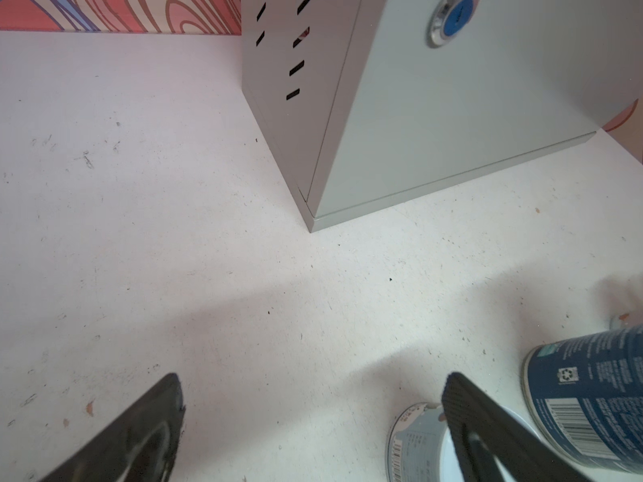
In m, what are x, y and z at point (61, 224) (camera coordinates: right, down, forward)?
(-0.212, -0.013, 0.213)

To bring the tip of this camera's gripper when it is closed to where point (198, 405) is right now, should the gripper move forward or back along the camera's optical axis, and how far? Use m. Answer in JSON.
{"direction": "forward", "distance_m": 0.085}

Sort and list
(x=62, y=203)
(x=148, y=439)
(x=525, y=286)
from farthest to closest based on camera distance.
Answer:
(x=525, y=286), (x=62, y=203), (x=148, y=439)

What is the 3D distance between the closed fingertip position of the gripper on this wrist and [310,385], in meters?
0.12

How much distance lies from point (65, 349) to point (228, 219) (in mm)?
142

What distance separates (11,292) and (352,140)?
0.847 ft

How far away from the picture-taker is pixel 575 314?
29.2 cm

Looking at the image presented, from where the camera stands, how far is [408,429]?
7.13 inches

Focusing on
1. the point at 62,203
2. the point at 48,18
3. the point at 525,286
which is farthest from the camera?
the point at 48,18

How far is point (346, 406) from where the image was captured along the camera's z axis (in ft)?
0.66

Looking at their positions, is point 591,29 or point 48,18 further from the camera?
point 48,18

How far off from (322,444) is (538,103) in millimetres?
341

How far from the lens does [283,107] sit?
9.42 inches

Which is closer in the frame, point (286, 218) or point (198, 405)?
point (198, 405)

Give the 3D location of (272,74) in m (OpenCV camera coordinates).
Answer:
(-0.045, -0.143, 0.244)

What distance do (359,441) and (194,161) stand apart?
0.891 ft

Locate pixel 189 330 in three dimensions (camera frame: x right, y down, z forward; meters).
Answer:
(-0.099, 0.062, 0.200)

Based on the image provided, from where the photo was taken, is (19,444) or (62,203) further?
(62,203)

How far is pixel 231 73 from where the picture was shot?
351 millimetres

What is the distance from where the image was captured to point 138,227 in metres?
0.23

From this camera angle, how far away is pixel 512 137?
0.31 m

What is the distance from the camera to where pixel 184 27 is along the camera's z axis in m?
0.39

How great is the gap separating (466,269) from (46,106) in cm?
45.7

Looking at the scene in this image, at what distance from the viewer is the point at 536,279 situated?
0.30m

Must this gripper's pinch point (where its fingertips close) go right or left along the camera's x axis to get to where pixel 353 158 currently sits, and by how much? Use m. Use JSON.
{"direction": "right", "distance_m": 0.027}

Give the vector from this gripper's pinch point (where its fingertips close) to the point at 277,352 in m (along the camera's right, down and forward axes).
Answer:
(-0.030, 0.030, 0.112)

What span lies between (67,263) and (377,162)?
25.1 cm
